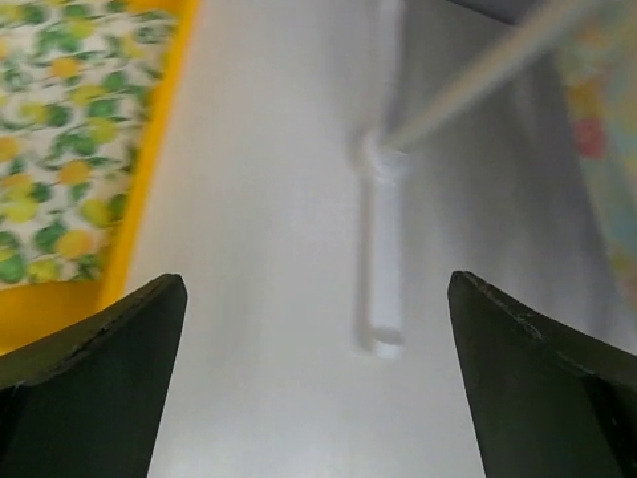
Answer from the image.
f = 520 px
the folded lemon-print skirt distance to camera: 14.7 inches
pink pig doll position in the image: Pink pig doll not visible
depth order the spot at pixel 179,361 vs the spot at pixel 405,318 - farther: The spot at pixel 405,318
